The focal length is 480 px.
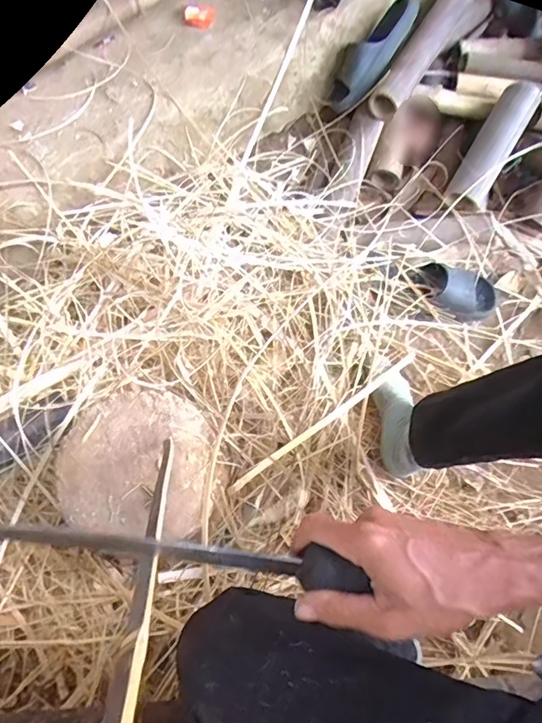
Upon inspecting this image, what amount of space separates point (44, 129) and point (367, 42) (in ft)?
2.28

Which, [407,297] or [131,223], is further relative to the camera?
[407,297]

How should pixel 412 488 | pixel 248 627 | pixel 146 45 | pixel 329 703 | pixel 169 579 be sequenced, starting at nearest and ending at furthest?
pixel 329 703
pixel 248 627
pixel 169 579
pixel 412 488
pixel 146 45

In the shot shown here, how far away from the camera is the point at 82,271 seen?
867 millimetres

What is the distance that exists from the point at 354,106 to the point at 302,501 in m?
0.86

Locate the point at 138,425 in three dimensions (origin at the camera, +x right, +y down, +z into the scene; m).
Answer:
(-0.201, 0.097, 0.732)

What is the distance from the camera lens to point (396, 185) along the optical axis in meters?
1.08

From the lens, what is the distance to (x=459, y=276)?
1.00 metres

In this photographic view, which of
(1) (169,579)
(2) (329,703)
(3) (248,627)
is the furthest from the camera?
(1) (169,579)

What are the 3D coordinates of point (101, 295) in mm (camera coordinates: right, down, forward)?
(-319, -124, 908)

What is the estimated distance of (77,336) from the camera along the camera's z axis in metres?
0.89

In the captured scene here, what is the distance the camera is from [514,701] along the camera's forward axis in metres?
0.39

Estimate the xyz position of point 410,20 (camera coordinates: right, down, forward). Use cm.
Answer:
(28.7, -70.0, 99.4)

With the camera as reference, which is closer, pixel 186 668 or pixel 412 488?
pixel 186 668

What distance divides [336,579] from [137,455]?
0.46 meters

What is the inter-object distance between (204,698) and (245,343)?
586 mm

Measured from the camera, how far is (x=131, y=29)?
96.6 cm

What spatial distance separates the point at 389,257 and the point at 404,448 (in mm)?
413

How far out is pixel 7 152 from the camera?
864 millimetres

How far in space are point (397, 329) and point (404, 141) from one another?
409 mm

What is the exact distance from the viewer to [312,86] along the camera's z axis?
3.428ft

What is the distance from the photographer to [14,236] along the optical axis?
87.8 cm

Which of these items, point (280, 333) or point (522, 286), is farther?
point (522, 286)
